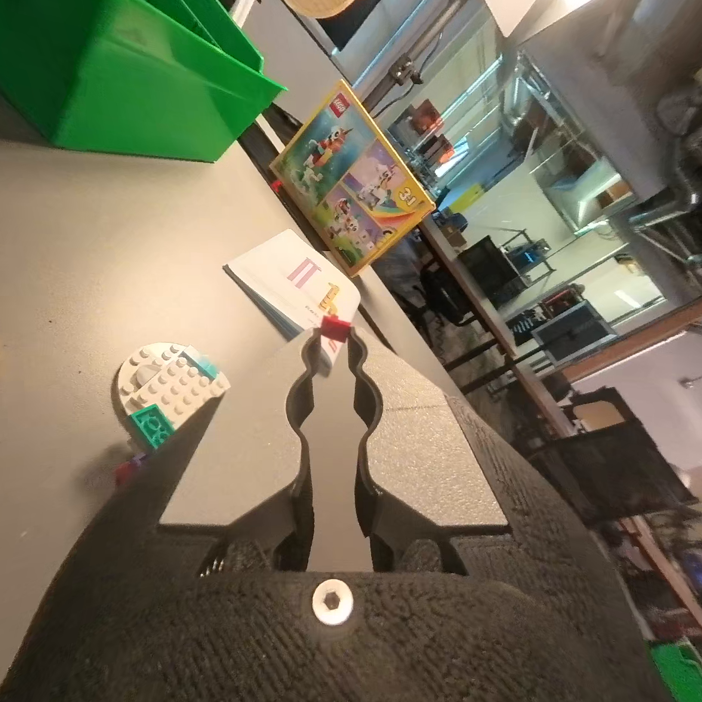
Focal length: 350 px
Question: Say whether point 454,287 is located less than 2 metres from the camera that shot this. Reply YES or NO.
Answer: NO

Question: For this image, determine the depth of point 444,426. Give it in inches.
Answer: 3.4 inches

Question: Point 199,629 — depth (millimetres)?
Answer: 45 millimetres

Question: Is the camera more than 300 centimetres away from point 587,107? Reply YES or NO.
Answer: YES

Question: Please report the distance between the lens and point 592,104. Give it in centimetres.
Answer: 401.8 centimetres

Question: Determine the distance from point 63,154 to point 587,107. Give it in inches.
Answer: 211.4 inches

